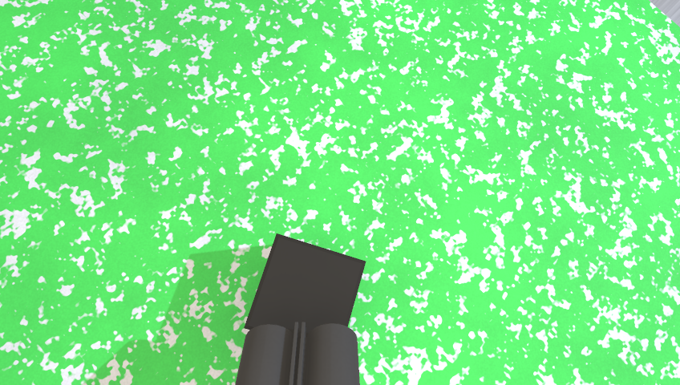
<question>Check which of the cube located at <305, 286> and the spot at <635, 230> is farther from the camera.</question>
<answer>spot at <635, 230></answer>
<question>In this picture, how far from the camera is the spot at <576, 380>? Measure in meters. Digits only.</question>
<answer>0.148</answer>
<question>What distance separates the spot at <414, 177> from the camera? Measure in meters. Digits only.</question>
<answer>0.161</answer>
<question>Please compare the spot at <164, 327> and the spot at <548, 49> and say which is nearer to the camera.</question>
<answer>spot at <164, 327></answer>
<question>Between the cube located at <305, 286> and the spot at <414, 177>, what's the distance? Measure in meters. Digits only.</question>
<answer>0.068</answer>
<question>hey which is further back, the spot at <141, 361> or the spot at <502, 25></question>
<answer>spot at <502, 25></answer>
